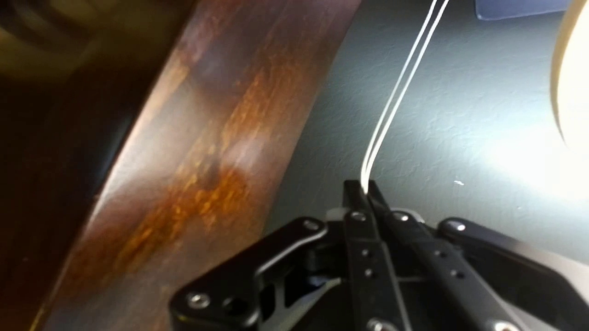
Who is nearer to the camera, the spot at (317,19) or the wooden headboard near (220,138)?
wooden headboard near (220,138)
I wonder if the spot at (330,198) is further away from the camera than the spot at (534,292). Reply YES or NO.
YES
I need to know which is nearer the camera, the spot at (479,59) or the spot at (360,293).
spot at (360,293)
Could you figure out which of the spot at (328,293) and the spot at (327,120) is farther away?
spot at (327,120)
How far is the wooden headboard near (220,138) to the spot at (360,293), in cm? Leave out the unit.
8.8
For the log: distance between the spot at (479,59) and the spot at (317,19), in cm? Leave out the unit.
32.3
